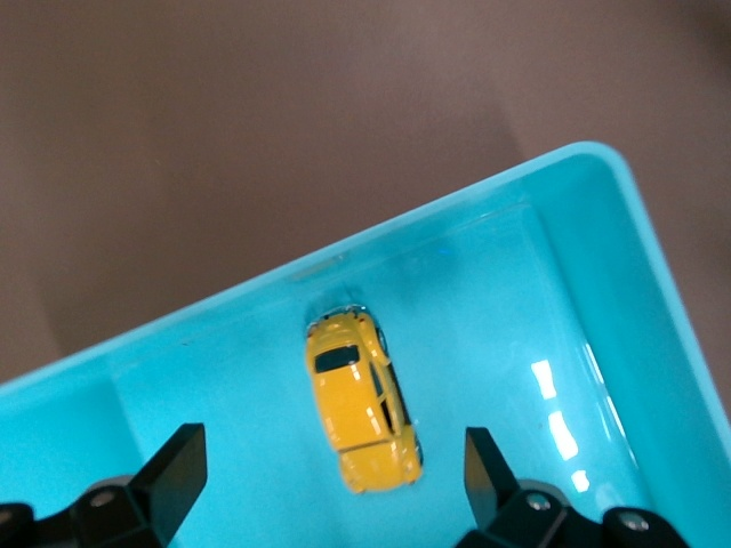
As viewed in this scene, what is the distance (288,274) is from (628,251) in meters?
0.14

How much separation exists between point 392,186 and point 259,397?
6.27 inches

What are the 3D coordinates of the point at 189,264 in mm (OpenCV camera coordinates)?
(-117, -8, 288)

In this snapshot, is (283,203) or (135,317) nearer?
(283,203)

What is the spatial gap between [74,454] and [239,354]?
109 millimetres

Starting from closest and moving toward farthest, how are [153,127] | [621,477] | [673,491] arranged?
[673,491] → [621,477] → [153,127]

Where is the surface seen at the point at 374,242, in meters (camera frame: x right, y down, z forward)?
(0.003, -0.016, 0.212)

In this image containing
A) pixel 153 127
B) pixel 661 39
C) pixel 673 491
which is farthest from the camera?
pixel 153 127

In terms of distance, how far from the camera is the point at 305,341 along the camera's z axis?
0.28 m

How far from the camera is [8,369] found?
1.054 ft

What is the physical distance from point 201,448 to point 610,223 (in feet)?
0.55

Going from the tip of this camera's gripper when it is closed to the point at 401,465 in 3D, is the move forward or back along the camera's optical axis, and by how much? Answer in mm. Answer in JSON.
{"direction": "forward", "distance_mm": 82}

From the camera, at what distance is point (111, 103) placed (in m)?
0.29

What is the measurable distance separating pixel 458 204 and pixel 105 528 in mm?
160

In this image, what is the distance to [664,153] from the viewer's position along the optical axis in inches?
9.16

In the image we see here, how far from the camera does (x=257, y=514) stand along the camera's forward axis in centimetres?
29.5

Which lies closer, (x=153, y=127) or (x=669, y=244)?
(x=669, y=244)

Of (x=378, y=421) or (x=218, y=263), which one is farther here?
(x=218, y=263)

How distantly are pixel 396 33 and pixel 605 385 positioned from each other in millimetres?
232

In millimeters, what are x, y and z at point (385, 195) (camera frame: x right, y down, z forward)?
(10, -47, 261)

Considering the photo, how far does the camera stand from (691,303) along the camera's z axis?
23.7 centimetres

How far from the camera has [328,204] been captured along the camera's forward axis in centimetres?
26.8

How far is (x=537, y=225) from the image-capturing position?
0.25 metres

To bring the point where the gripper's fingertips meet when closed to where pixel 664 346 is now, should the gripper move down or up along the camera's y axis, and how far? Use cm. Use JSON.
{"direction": "up", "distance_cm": 3.4}

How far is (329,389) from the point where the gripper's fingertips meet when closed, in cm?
7.7

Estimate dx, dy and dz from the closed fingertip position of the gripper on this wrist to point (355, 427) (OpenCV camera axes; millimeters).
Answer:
(4, 23, 77)

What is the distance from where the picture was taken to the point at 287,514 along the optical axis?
0.955 feet
